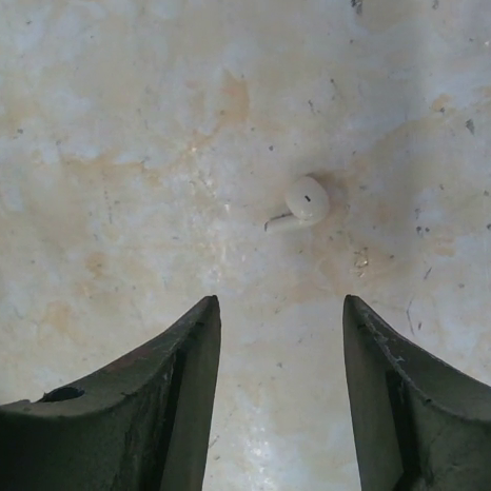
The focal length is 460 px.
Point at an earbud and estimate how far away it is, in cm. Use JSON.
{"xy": [302, 201], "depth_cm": 18.3}
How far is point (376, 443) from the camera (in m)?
0.093
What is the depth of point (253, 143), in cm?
18.3
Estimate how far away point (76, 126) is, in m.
0.205
